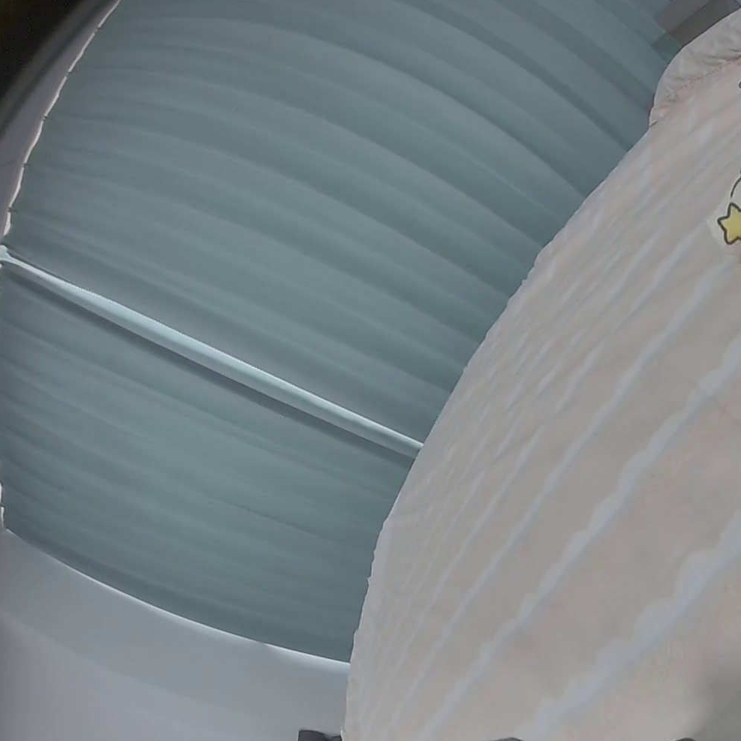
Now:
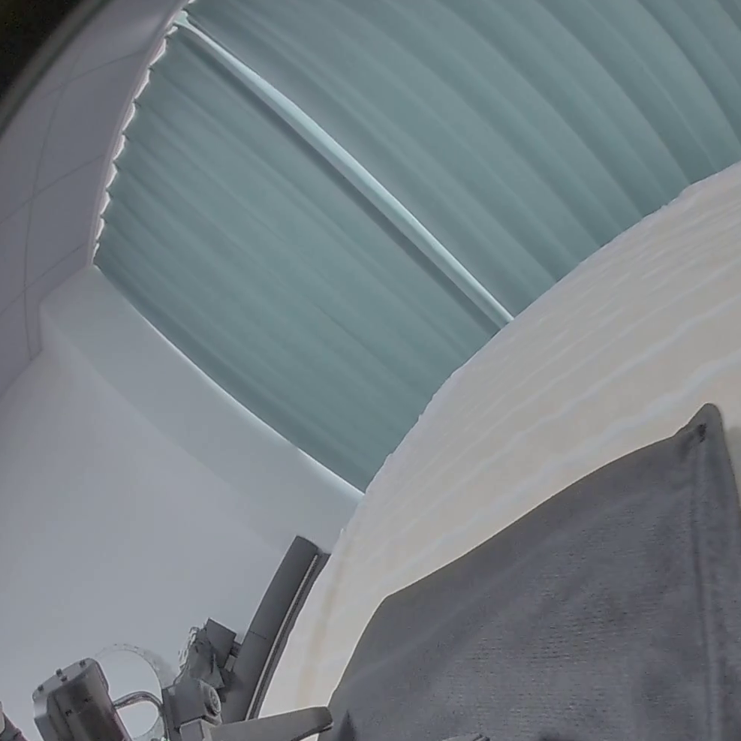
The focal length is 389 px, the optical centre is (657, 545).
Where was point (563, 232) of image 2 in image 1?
[437, 341]
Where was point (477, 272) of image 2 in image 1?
[367, 411]
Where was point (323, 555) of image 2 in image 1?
[333, 739]
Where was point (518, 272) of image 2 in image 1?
[407, 396]
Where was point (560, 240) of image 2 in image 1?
[437, 350]
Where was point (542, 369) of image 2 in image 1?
[475, 536]
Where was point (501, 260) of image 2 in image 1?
[386, 391]
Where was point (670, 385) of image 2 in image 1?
[655, 591]
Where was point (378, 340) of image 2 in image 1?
[298, 513]
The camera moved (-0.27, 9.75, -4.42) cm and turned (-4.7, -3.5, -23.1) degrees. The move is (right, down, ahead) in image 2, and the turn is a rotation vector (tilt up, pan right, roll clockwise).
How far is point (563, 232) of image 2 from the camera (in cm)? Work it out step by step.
In image 1: (437, 341)
Lens distortion: too large to triangulate
Depth ~ 112.8 cm
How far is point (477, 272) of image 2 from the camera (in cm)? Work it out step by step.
In image 1: (367, 411)
Lens distortion: too large to triangulate
Depth ~ 121.2 cm
